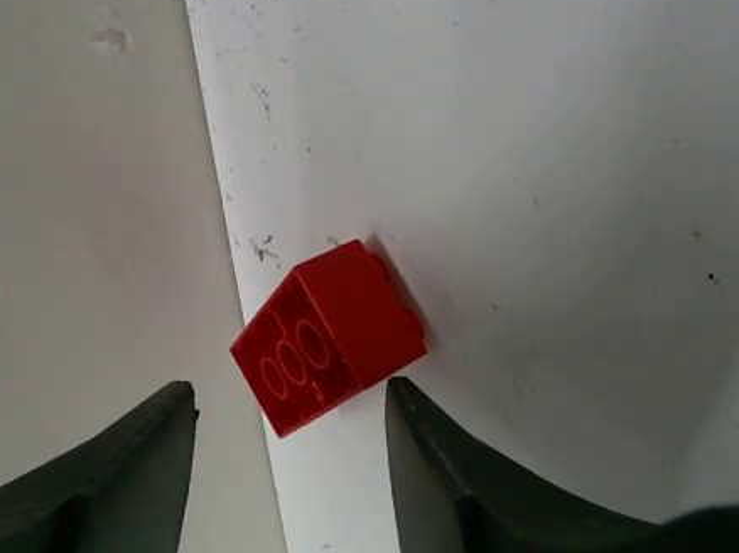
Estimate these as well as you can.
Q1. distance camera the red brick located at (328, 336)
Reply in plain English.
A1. About 152mm from the camera.

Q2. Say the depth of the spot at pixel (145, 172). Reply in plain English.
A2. The spot at pixel (145, 172) sits about 200mm away.

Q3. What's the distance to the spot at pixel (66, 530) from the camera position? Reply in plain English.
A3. Roughly 68mm from the viewpoint.

